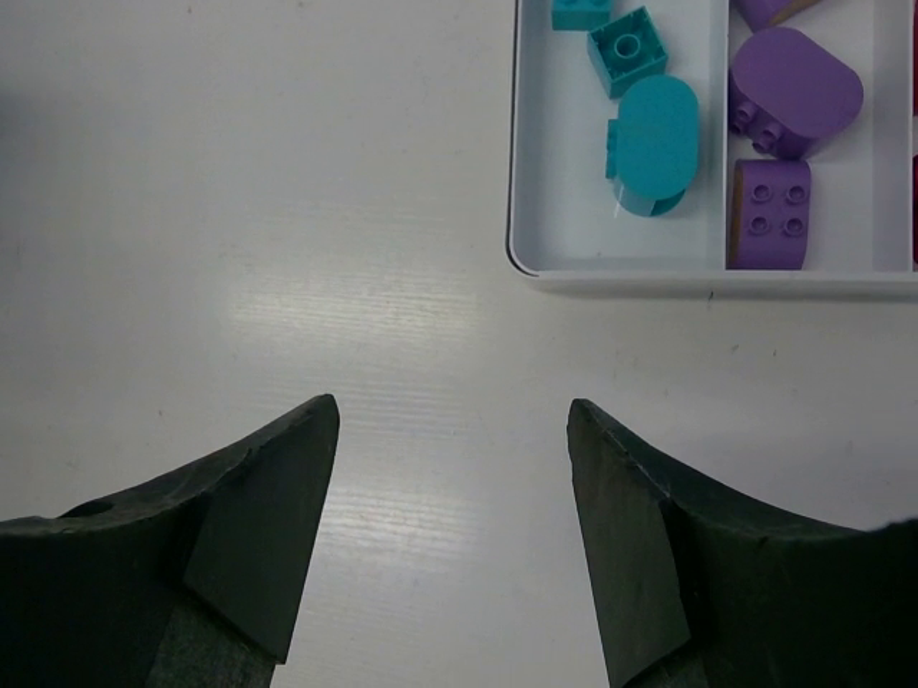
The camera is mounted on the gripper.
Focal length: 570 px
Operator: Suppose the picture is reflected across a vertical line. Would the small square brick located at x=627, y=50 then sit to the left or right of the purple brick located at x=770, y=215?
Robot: right
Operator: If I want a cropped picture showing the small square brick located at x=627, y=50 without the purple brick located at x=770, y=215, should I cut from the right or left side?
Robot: right
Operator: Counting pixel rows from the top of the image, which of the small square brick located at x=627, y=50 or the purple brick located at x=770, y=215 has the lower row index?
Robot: the small square brick
